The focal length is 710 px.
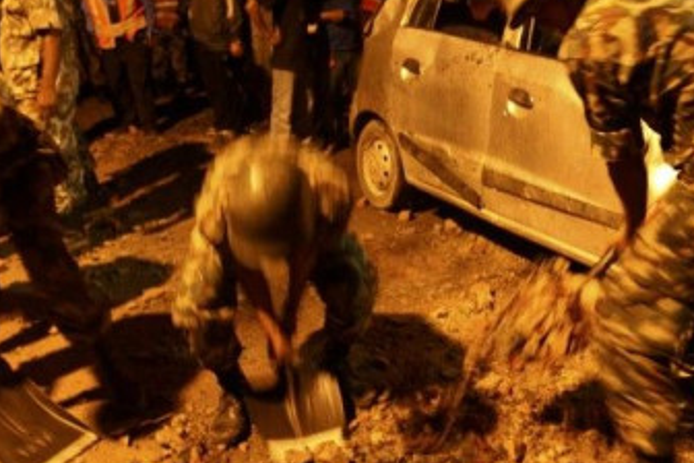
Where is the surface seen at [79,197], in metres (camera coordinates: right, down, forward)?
(-1.99, -0.27, 5.46)

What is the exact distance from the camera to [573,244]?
358 centimetres

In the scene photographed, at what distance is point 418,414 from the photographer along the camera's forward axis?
3.11 metres

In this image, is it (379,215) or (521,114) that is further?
(379,215)

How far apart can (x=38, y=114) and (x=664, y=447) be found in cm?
429

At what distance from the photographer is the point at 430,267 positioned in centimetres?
453

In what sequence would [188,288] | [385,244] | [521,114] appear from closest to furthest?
1. [188,288]
2. [521,114]
3. [385,244]

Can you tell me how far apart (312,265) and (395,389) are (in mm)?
952

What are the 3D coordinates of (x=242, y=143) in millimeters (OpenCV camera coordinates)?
(-367, -319, 2564)

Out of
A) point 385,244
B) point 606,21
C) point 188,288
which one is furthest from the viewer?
point 385,244

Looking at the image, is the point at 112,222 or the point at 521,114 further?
the point at 112,222

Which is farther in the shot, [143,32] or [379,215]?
[143,32]

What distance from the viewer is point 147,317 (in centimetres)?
427

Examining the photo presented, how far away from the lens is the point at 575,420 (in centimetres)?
300

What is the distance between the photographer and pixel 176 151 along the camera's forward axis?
23.8 ft

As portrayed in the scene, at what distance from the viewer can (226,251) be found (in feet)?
8.78

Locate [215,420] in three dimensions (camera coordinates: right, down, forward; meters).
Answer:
(-0.55, 0.80, 3.13)

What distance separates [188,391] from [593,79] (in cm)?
240

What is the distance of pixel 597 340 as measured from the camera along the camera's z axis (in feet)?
7.72

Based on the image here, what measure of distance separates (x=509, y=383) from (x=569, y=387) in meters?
0.27

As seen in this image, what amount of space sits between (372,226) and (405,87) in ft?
3.59

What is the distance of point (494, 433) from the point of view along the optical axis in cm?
298

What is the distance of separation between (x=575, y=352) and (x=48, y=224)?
2.52 meters
